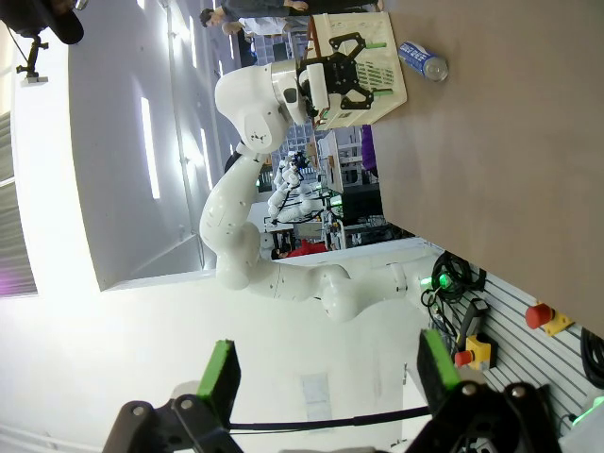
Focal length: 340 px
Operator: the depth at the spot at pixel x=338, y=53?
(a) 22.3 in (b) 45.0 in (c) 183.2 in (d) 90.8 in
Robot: a
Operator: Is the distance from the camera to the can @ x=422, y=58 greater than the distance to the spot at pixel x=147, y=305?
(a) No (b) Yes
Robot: a
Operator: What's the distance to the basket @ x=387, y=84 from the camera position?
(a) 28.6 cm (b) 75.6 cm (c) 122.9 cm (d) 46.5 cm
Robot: b
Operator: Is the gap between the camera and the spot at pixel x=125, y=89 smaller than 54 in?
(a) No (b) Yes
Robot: a
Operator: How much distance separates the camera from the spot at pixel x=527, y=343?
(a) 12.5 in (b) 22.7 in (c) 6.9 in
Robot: b
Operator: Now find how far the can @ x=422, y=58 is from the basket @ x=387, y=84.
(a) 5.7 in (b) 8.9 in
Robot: b
